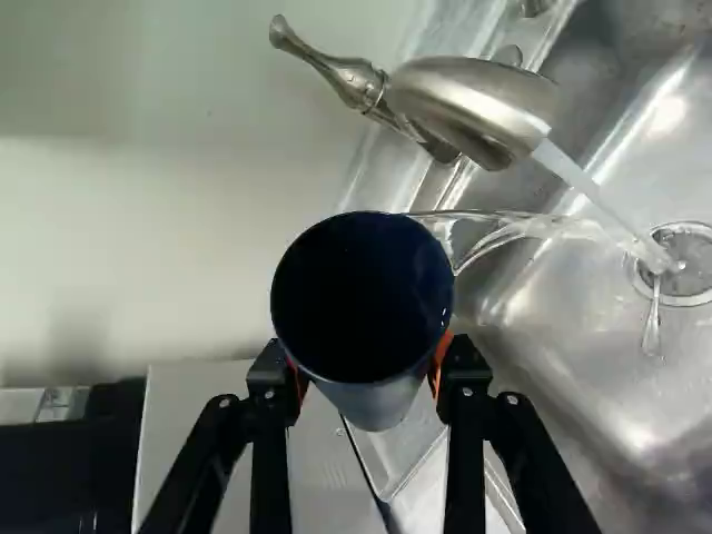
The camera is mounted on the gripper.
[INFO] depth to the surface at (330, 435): 17.8 in
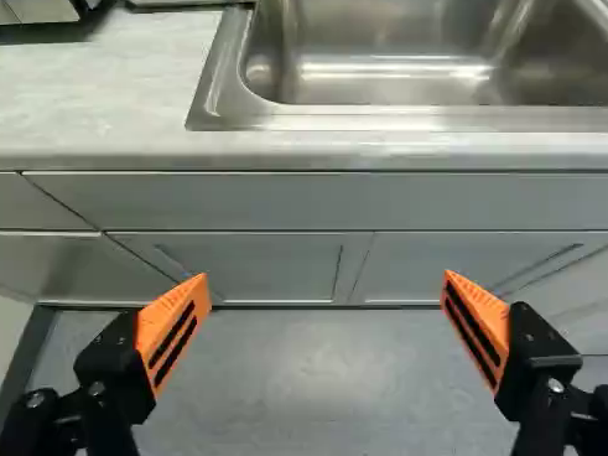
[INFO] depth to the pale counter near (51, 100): 14.5 in
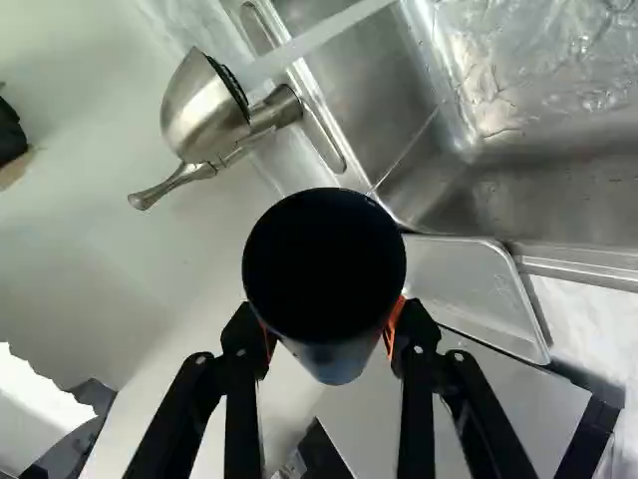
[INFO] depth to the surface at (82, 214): 13.8 in
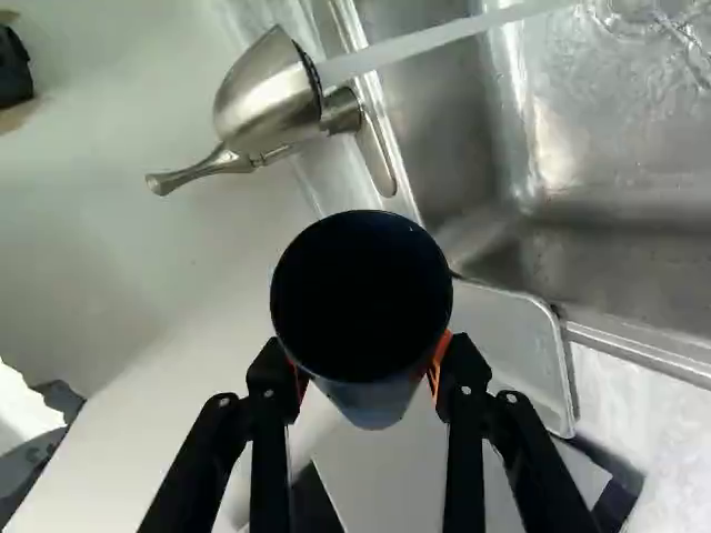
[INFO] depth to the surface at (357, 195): 18.9 in
